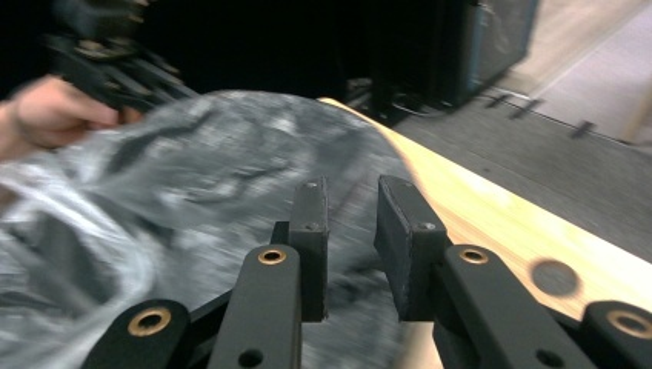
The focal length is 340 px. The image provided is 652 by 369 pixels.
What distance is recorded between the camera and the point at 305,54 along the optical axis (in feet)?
4.66

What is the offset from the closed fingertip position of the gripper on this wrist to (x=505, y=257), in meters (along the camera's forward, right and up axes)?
(0.294, 0.211, -0.083)

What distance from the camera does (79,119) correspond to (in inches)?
11.95

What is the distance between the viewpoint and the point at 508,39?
1.65 m

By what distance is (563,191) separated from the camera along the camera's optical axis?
1240 mm

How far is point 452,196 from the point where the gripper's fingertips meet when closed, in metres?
0.42

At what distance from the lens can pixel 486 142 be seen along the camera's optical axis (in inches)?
59.27

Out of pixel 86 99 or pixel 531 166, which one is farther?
pixel 531 166

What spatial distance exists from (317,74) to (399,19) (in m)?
0.44

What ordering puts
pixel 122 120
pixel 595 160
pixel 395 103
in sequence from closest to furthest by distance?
pixel 122 120, pixel 595 160, pixel 395 103

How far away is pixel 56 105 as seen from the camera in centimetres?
29.4

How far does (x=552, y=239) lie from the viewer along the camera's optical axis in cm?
41.3

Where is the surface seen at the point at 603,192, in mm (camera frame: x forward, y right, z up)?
(1205, 1012, -32)

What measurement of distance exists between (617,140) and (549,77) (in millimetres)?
538

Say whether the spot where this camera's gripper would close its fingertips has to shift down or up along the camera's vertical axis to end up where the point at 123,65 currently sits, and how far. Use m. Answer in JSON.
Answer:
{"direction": "up", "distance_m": 0.113}

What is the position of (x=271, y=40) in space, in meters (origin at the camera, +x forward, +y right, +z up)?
(1.285, -0.207, 0.553)

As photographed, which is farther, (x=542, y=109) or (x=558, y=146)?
(x=542, y=109)

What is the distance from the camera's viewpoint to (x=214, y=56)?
3.835 feet

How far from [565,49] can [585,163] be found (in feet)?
3.18

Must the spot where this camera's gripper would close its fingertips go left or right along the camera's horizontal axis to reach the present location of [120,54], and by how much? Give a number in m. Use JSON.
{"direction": "left", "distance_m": 0.191}

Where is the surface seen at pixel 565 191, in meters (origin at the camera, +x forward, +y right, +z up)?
(1.239, 0.896, -0.027)

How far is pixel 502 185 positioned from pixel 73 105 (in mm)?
1383

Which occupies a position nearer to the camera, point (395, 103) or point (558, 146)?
point (558, 146)

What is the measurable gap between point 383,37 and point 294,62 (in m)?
0.47

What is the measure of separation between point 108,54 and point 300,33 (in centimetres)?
118.4

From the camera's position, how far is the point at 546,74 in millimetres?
1771

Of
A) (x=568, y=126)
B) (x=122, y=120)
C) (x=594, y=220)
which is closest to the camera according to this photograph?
(x=122, y=120)
